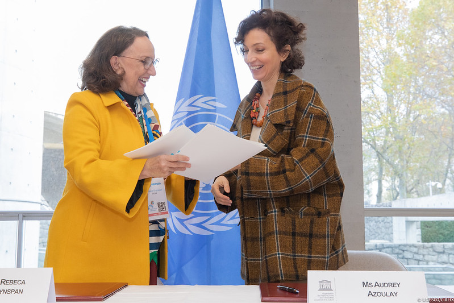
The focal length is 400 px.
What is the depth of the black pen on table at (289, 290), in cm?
122.6
